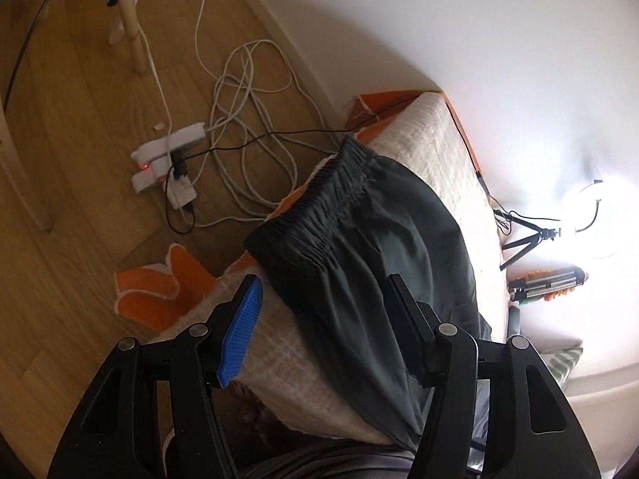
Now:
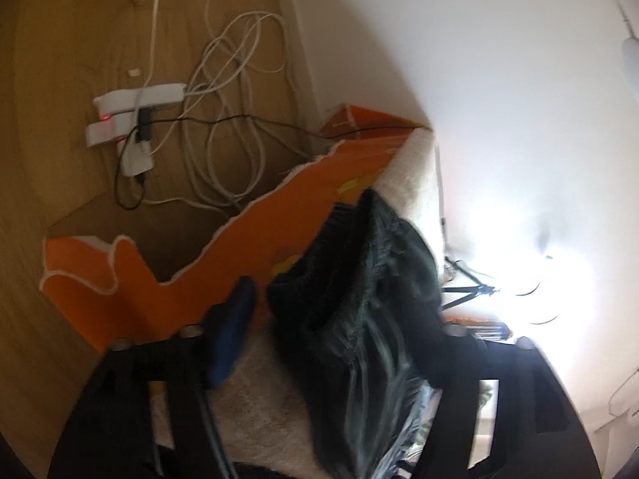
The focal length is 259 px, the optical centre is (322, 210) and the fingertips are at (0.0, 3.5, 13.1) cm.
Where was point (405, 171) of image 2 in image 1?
[400, 128]
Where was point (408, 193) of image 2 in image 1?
[403, 145]
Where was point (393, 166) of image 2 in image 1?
[389, 127]
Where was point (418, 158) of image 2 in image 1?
[417, 115]
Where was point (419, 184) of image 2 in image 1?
[419, 136]
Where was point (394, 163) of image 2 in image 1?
[392, 124]
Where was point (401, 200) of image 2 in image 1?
[393, 152]
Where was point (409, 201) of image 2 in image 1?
[403, 151]
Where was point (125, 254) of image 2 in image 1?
[180, 259]
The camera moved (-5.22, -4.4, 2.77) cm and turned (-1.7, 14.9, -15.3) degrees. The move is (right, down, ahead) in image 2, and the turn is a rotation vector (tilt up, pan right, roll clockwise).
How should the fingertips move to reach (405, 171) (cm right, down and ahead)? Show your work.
Same point in image 1: (400, 128)
Lens distortion: small
Without the rotation = (400, 128) rotated by (1.7, -14.9, 15.3) degrees = (350, 138)
Disparity in x = 350 - 405 = -55 px
Pixels from centre = 350 - 322 = 28 px
Depth = (focal length * move right - pixels from centre * move ahead) / disparity = (259 * (-5.22) - 28 * 2.77) / (-55) = (-1351.98 - 77.56) / (-55) = -1429.54 / (-55) = 26.0 cm
Right of the camera: about 8.6 cm
Down from the camera: about -4.1 cm
From the fingertips = (right, down, depth) - fingertips = (8.6, -4.1, 26.0) - (0.0, 3.5, 13.1) = (8.6, -7.6, 12.9) cm
Between the fingers? no
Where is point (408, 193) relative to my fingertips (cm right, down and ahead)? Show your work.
Same point in image 1: (403, 145)
Lens distortion: small
Without the rotation = (403, 145) rotated by (1.7, -14.9, 15.3) degrees = (349, 154)
Disparity in x = 349 - 408 = -59 px
Pixels from centre = 349 - 322 = 27 px
Depth = (focal length * move right - pixels from centre * move ahead) / disparity = (259 * (-5.22) - 27 * 2.77) / (-59) = (-1351.98 - 74.79) / (-59) = -1426.77 / (-59) = 24.2 cm
Right of the camera: about 8.4 cm
Down from the camera: about -1.6 cm
From the fingertips = (right, down, depth) - fingertips = (8.4, -1.6, 24.2) - (0.0, 3.5, 13.1) = (8.4, -5.1, 11.1) cm
Between the fingers? no
